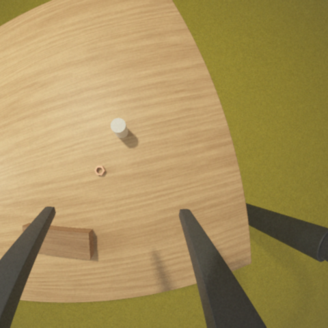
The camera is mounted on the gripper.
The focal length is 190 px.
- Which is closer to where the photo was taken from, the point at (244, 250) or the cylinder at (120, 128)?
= cylinder at (120, 128)
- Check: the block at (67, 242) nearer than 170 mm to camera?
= nope
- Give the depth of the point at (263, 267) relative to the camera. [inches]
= 52.1
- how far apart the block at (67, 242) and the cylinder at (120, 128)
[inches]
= 8.5
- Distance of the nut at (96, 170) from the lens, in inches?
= 12.5
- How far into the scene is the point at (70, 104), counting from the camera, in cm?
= 32.2
